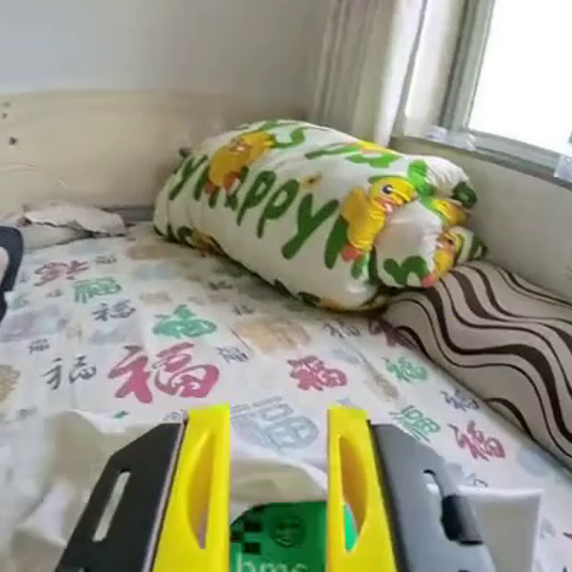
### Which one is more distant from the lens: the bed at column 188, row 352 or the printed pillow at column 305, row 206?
The printed pillow.

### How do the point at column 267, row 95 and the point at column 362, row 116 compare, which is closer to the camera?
The point at column 362, row 116.

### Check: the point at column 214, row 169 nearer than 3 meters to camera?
Yep.

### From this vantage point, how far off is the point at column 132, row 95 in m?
~1.86 meters.

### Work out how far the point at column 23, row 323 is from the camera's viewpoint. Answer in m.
~0.88 meters.

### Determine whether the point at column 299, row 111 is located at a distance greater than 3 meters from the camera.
Nope.

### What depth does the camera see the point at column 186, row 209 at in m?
~1.45 meters.

